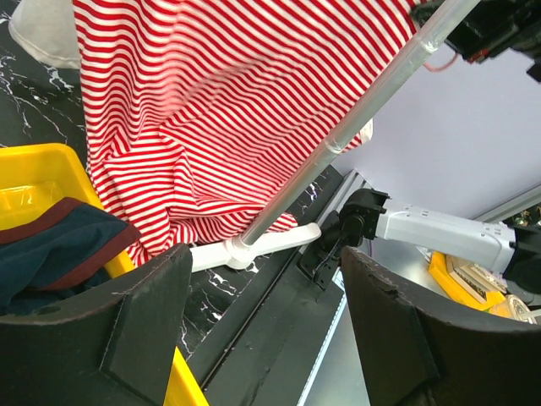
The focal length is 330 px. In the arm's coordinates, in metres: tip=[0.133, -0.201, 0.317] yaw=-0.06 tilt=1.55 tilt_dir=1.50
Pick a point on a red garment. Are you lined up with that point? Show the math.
Red garment: pixel (233, 126)
Going straight down, the gripper lands at: (116, 374)
Offset right in the image: about 0.022 m
Offset up in the image: about 0.231 m
Image right, in the arm's axes = (cos(yaw), sin(yaw)) = (cos(-0.06), sin(-0.06)) = (0.998, -0.060)
Image up, in the arm's axes = (-sin(yaw), cos(yaw)) = (0.060, 0.998)
Move = offset right * image right + offset up * image up = 0.022 * (0.998, -0.060) + 0.231 * (0.060, 0.998) = (0.036, 0.229) m
Goal = tip + move = (0.133, -0.201) + (0.036, 0.229) = (0.169, 0.028) m
Length of the move = sqrt(0.036^2 + 0.229^2) = 0.232 m
Lined up (within 0.02 m)? 0.232 >= 0.02, so no
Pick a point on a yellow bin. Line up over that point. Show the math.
Yellow bin: pixel (44, 173)
Going straight down, the gripper lands at: (116, 374)
Offset right in the image: about -0.150 m
Offset up in the image: about 0.202 m
Image right, in the arm's axes = (cos(yaw), sin(yaw)) = (cos(-0.06), sin(-0.06)) = (0.998, -0.060)
Image up, in the arm's axes = (-sin(yaw), cos(yaw)) = (0.060, 0.998)
Move = offset right * image right + offset up * image up = -0.150 * (0.998, -0.060) + 0.202 * (0.060, 0.998) = (-0.138, 0.211) m
Goal = tip + move = (0.133, -0.201) + (-0.138, 0.211) = (-0.005, 0.010) m
Length of the move = sqrt((-0.138)^2 + 0.211^2) = 0.252 m
Lined up before the move (within 0.02 m)? 0.252 >= 0.02, so no
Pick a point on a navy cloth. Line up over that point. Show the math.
Navy cloth: pixel (53, 255)
Going straight down, the gripper lands at: (116, 374)
Offset right in the image: about -0.094 m
Offset up in the image: about 0.062 m
Image right, in the arm's axes = (cos(yaw), sin(yaw)) = (cos(-0.06), sin(-0.06)) = (0.998, -0.060)
Image up, in the arm's axes = (-sin(yaw), cos(yaw)) = (0.060, 0.998)
Move = offset right * image right + offset up * image up = -0.094 * (0.998, -0.060) + 0.062 * (0.060, 0.998) = (-0.090, 0.068) m
Goal = tip + move = (0.133, -0.201) + (-0.090, 0.068) = (0.043, -0.133) m
Length of the move = sqrt((-0.090)^2 + 0.068^2) = 0.113 m
Lined up before the move (within 0.02 m)? 0.113 >= 0.02, so no
